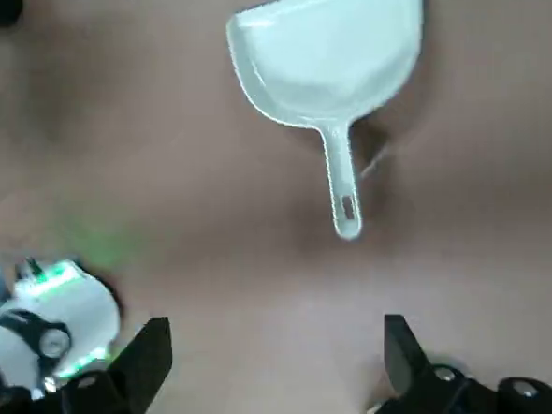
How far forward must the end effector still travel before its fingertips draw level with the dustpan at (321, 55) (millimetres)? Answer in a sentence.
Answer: Measured along the approach axis, the fingertips are short of the dustpan at (321, 55) by 325 mm.
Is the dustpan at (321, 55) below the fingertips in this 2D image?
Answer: No.
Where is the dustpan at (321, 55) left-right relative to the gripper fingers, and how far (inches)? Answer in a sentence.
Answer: For the fingers to line up with the dustpan at (321, 55), the hand should shift 1.3 in right.
